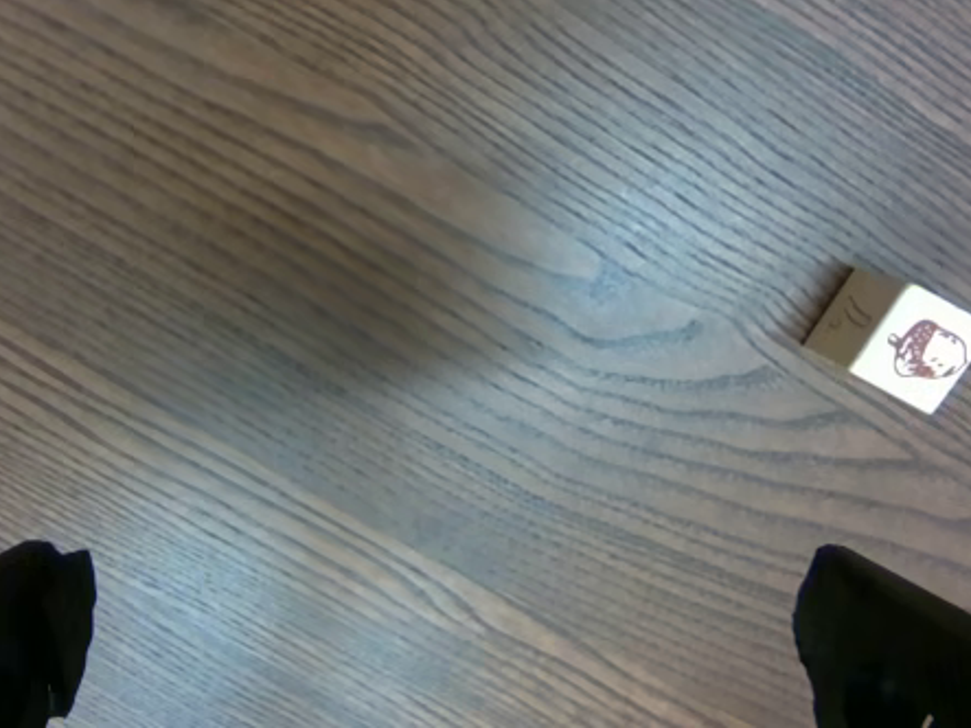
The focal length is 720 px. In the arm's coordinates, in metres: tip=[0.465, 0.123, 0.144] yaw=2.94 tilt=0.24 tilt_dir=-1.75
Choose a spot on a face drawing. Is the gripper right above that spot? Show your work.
Face drawing: pixel (932, 356)
Where the gripper would land: (416, 342)
Offset right in the image ≈ 0.151 m
Offset up in the image ≈ 0.005 m
Image right, in the arm's axes = (cos(yaw), sin(yaw)) = (cos(2.94), sin(2.94)) = (-0.980, 0.200)
Image up, in the arm's axes = (-sin(yaw), cos(yaw)) = (-0.200, -0.980)
Move = offset right * image right + offset up * image up = 0.151 * (-0.980, 0.200) + 0.005 * (-0.200, -0.980) = (-0.149, 0.025) m
Target = tip + move = (0.465, 0.123) + (-0.149, 0.025) = (0.316, 0.148) m
Length of the move = sqrt((-0.149)^2 + 0.025^2) = 0.151 m
Lined up (within 0.02 m)? 0.151 >= 0.02, so no
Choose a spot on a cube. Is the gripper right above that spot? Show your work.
Cube: pixel (893, 332)
Where the gripper would land: (416, 342)
Offset right in the image ≈ 0.138 m
Offset up in the image ≈ 0.012 m
Image right, in the arm's axes = (cos(yaw), sin(yaw)) = (cos(2.94), sin(2.94)) = (-0.980, 0.200)
Image up, in the arm's axes = (-sin(yaw), cos(yaw)) = (-0.200, -0.980)
Move = offset right * image right + offset up * image up = 0.138 * (-0.980, 0.200) + 0.012 * (-0.200, -0.980) = (-0.138, 0.016) m
Target = tip + move = (0.465, 0.123) + (-0.138, 0.016) = (0.327, 0.139) m
Length of the move = sqrt((-0.138)^2 + 0.016^2) = 0.139 m
Lined up (within 0.02 m)? 0.139 >= 0.02, so no
